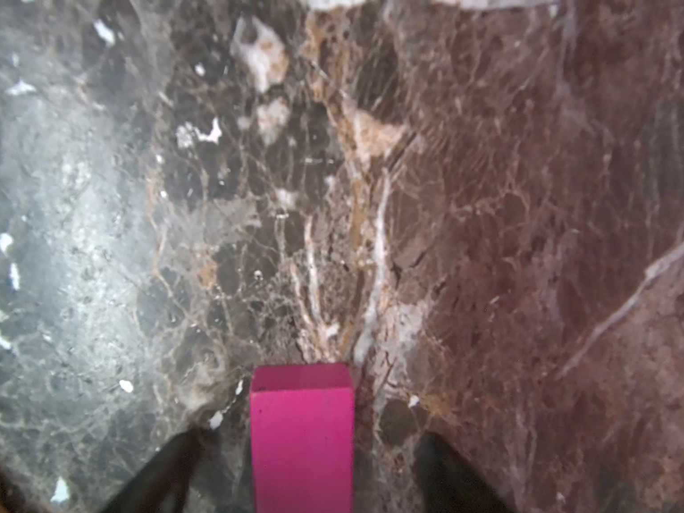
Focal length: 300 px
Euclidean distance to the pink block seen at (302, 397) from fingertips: 2.4 cm
